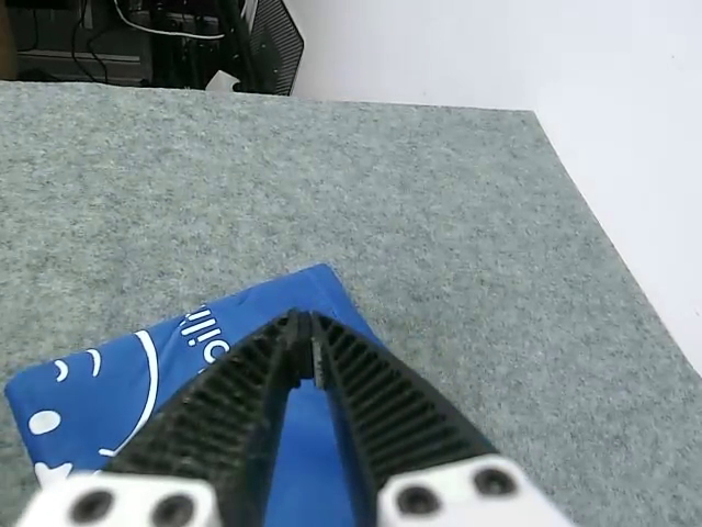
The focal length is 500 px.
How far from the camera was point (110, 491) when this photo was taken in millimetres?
75

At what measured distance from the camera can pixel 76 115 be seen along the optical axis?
33.6 centimetres

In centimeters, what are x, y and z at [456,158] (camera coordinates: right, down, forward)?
(9.5, -8.3, 42.1)

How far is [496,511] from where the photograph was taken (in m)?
0.073

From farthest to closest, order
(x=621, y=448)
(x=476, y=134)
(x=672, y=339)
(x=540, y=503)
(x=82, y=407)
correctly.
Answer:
(x=476, y=134) → (x=672, y=339) → (x=621, y=448) → (x=82, y=407) → (x=540, y=503)

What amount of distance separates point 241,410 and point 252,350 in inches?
0.76

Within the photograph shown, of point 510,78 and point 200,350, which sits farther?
point 510,78

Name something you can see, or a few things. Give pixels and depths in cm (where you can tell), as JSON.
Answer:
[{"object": "white wall", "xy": [493, 49], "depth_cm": 52.2}, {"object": "black mesh panel", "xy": [273, 42]}]

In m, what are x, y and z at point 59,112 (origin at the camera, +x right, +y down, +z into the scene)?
(-0.189, -0.096, 0.333)

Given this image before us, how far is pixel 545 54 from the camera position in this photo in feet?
1.528

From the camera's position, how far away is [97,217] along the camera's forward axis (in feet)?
0.983

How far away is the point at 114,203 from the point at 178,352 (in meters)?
0.116

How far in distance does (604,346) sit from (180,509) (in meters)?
0.349

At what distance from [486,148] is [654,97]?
129 mm

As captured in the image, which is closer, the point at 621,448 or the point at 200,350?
the point at 200,350

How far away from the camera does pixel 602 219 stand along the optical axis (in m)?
0.430

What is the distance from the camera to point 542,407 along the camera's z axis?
1.026ft

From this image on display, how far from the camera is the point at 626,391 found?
1.106 feet
